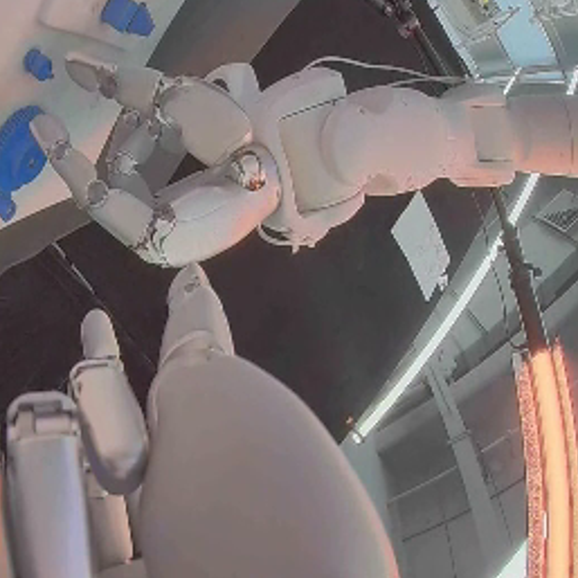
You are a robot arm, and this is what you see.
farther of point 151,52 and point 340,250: Point 340,250.
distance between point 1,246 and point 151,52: 9in.
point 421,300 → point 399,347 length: 8in.
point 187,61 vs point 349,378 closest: Point 187,61.
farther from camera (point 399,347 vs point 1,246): Point 399,347.
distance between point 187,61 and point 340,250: 33in.
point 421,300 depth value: 51in.
